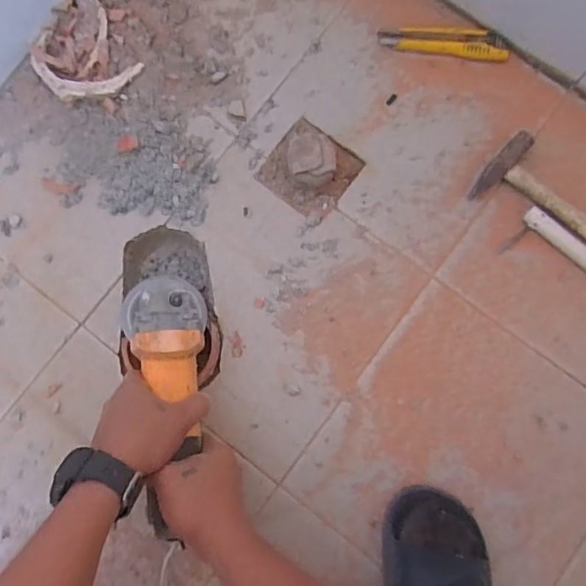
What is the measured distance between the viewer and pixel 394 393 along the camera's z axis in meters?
0.585

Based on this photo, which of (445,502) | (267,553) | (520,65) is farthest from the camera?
(520,65)

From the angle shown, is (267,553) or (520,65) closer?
(267,553)

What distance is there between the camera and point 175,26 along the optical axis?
2.178 feet

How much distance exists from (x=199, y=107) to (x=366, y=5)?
0.267 m

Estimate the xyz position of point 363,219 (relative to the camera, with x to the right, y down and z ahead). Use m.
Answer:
(0.087, -0.092, 0.620)

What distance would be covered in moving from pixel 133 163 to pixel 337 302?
31.1 cm

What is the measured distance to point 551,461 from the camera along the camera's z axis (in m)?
0.570

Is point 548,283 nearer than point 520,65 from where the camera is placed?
Yes

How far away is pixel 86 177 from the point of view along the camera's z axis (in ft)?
2.072

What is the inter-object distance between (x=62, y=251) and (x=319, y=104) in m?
0.376

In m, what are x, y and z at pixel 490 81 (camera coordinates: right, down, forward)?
(0.259, -0.278, 0.655)

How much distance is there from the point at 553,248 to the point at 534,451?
0.240m

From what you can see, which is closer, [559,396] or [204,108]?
[559,396]

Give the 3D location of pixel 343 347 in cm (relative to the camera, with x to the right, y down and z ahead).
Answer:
(6.0, 6.5, 59.2)

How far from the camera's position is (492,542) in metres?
0.561

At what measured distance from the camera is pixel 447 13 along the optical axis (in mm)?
664

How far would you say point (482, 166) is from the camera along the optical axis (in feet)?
2.049

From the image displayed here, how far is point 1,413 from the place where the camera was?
23.35 inches

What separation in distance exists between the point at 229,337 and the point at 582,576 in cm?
47.7

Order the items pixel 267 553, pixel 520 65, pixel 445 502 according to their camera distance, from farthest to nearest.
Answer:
pixel 520 65 → pixel 445 502 → pixel 267 553

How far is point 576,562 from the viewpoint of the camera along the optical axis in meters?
0.555

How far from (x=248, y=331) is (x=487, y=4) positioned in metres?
0.514
